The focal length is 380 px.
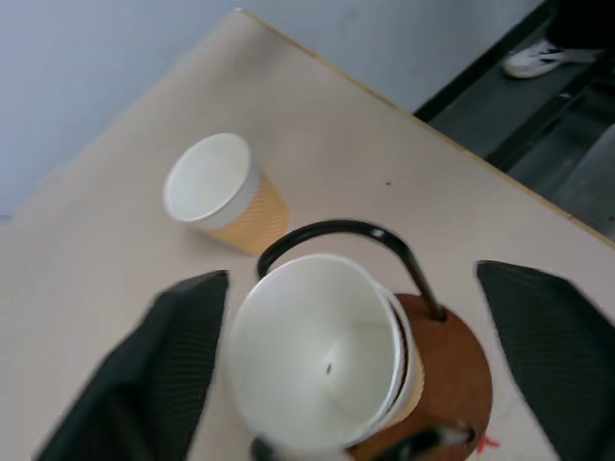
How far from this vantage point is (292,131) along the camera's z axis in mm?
358

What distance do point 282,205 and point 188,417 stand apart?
0.243 metres

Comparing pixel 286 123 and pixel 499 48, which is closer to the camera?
pixel 286 123

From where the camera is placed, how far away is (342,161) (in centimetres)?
31.8

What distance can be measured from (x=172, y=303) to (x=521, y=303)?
74mm

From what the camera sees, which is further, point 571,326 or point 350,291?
point 350,291

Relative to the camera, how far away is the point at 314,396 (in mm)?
175

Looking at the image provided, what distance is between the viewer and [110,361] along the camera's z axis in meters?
0.067

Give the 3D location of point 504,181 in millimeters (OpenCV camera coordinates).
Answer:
(135, -35, 257)

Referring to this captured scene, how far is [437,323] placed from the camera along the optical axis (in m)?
0.218

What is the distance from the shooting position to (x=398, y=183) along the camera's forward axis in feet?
0.943

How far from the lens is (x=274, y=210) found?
0.301m

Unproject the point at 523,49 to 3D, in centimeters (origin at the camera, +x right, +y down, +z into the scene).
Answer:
(65.0, -55.2, 112.5)

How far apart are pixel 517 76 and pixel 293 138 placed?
103.0 cm

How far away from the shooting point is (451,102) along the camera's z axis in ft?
3.740

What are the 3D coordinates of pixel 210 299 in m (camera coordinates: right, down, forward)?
(-0.023, 0.016, 0.092)

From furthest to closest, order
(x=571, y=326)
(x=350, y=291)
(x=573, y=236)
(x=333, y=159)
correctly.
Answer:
(x=333, y=159) > (x=573, y=236) > (x=350, y=291) > (x=571, y=326)

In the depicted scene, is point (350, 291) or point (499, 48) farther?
point (499, 48)

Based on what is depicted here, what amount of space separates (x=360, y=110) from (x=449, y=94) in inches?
35.76

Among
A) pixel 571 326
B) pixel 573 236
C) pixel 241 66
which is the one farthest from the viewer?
pixel 241 66

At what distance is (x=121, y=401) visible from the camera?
0.064m

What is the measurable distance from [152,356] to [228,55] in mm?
471

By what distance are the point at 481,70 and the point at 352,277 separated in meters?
1.191
